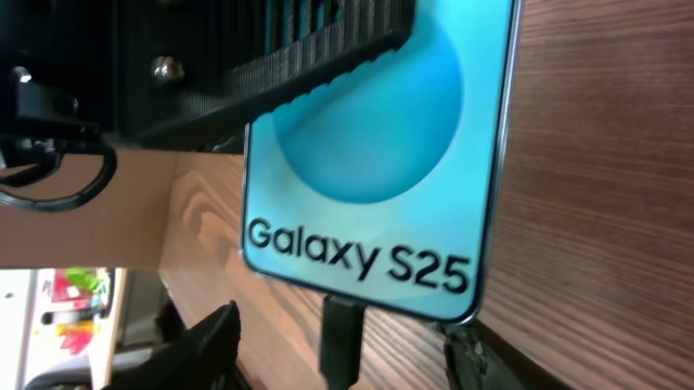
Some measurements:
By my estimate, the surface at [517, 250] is 18 centimeters from the camera.
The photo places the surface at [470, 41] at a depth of 8 centimeters.
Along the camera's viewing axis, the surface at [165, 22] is 9 centimeters out.
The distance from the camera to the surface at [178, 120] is 9 centimeters.
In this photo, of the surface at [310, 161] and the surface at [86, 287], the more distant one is the surface at [86, 287].
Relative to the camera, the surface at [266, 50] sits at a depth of 10 centimeters.
